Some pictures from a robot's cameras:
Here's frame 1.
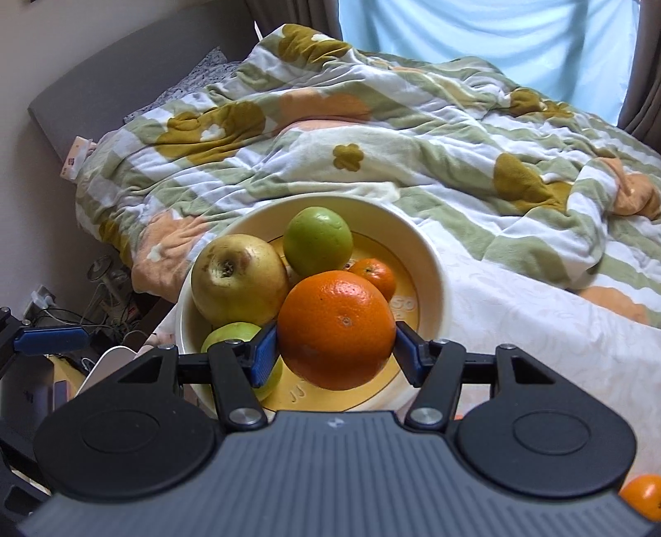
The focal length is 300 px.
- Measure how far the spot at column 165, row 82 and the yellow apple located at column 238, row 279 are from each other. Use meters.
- 1.154 meters
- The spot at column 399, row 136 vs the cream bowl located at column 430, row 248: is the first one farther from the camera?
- yes
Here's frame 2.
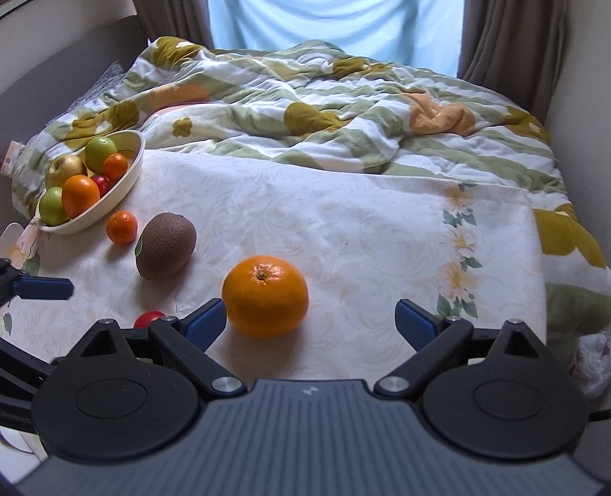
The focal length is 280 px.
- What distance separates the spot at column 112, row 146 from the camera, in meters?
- 0.315 meters
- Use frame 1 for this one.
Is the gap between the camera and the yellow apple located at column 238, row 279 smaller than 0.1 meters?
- no
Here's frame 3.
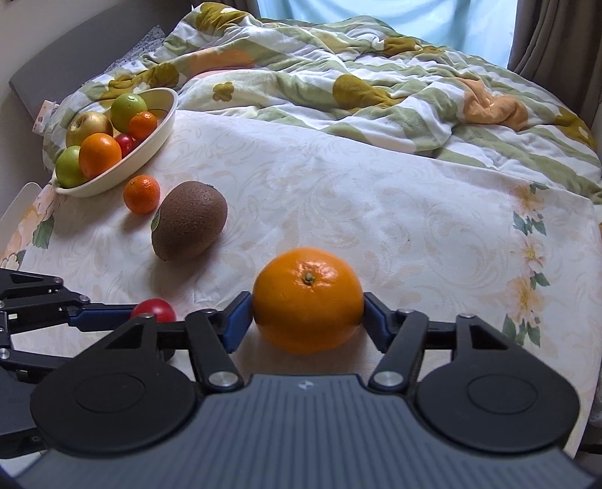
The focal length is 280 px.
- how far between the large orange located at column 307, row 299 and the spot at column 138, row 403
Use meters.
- 0.081 meters
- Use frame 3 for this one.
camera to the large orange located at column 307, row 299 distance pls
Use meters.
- 0.114 meters
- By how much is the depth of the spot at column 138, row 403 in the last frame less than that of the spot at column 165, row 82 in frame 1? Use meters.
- 0.878 meters
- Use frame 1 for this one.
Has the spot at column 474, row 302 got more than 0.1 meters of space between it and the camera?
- yes
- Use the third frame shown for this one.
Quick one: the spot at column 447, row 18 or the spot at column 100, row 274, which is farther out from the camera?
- the spot at column 447, row 18
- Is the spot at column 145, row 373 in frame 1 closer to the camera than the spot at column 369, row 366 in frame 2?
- yes
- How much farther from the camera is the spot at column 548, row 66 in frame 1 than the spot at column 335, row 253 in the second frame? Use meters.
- 0.600 meters
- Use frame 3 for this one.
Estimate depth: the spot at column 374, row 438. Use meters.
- 0.039 meters
